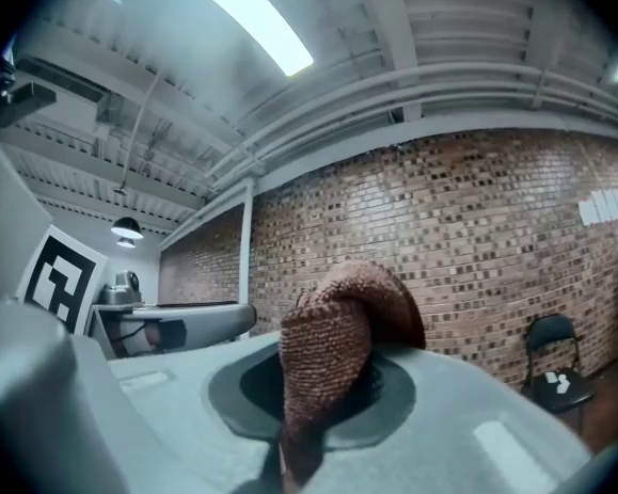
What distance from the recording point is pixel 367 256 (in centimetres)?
118.8

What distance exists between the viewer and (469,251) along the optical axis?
2.655ft

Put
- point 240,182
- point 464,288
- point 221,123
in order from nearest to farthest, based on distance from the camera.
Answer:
point 464,288
point 221,123
point 240,182

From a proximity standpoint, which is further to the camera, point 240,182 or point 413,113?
point 240,182

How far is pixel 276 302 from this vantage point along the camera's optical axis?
156.2 cm

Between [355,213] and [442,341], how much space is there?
1159 millimetres

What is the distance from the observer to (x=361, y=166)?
1352 millimetres

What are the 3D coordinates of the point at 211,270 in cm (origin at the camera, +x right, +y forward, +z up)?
(-153.9, 235.8, -36.5)

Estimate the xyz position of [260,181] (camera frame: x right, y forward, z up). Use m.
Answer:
(-0.650, 2.066, 0.875)

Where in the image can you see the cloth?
(332, 336)

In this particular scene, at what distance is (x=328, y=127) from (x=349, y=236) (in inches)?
40.68

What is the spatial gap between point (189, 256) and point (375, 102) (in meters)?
3.881

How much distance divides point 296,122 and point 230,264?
1965 millimetres

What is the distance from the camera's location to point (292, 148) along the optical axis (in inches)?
72.91

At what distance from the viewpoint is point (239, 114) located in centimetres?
144.9

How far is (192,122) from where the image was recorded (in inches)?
46.01

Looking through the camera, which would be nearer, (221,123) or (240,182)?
(221,123)

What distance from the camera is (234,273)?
6.638 feet
